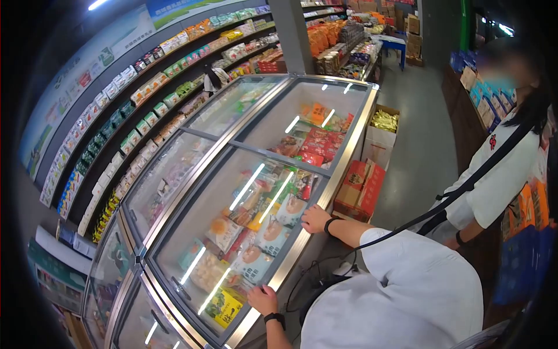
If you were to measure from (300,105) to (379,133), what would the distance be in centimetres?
77.3

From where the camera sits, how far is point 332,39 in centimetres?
167.1

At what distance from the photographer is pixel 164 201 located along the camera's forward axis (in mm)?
1240

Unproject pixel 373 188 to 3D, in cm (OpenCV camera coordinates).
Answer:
(43.1, 5.4, 84.1)

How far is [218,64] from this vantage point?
2.93 metres

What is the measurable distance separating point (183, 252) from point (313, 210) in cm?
90.6

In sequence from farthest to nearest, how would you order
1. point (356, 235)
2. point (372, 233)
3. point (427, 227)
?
point (427, 227) > point (356, 235) > point (372, 233)

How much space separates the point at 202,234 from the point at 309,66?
170.4 cm

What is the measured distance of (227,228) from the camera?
1.09m

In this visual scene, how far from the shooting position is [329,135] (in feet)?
4.82

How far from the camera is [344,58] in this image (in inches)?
68.92

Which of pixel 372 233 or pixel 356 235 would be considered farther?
pixel 356 235

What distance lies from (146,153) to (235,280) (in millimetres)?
2984

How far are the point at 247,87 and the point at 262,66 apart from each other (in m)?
1.55

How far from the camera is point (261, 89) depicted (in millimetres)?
1580

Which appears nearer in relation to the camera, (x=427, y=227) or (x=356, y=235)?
(x=356, y=235)

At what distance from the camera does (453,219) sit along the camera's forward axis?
50.3 cm

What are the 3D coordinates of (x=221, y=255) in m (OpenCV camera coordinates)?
(-0.443, 0.508, 1.038)

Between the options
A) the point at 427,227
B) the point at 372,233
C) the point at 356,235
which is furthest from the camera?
the point at 427,227

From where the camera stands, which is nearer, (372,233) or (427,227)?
(372,233)

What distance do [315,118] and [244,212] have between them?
0.99 metres

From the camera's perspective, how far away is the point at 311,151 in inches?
53.61

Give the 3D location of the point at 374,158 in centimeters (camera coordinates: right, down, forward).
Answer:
(63.2, -14.6, 120.9)
